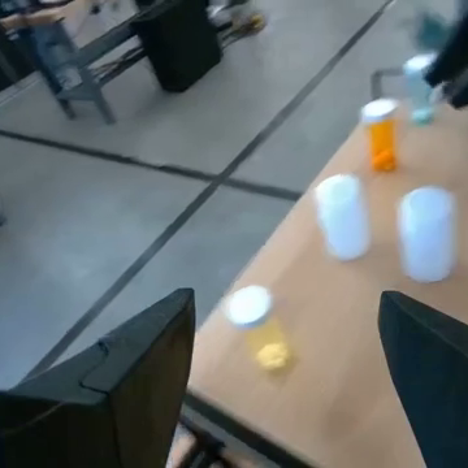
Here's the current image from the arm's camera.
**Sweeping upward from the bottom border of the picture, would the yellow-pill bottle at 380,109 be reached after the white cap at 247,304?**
yes

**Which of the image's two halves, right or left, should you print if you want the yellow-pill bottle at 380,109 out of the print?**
left

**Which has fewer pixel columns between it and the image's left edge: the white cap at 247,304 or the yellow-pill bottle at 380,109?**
the white cap

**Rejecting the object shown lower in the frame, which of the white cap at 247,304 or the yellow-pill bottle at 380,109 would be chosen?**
the yellow-pill bottle

